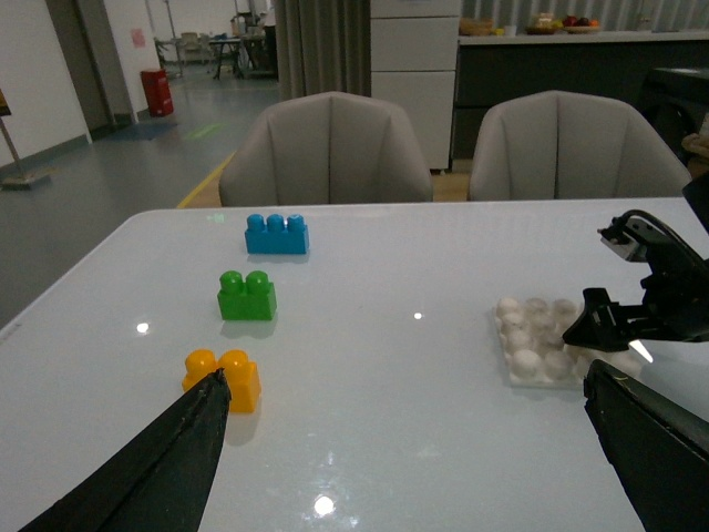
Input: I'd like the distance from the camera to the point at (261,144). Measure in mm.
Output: 1021 mm from the camera.
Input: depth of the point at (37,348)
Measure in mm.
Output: The depth is 530 mm.
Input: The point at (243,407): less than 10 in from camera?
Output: No.
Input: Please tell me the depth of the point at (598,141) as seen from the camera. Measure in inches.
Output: I'd say 39.8 in.
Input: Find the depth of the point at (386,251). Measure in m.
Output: I'd estimate 0.725 m.
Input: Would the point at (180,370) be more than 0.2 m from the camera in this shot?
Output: Yes.
